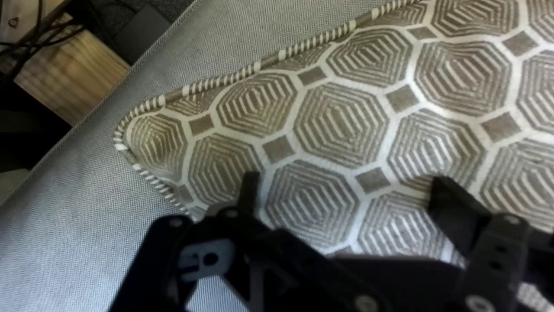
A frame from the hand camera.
> Checking: how far is the point at x=153, y=46 from the point at x=44, y=29, in cm? Number only.
29.6
> Straight-line distance, the point at x=388, y=278 to the point at x=45, y=183, in cm? Number only.
27.1
> camera to the point at x=44, y=29 distance pls
In cm, please. Number only.
44.6
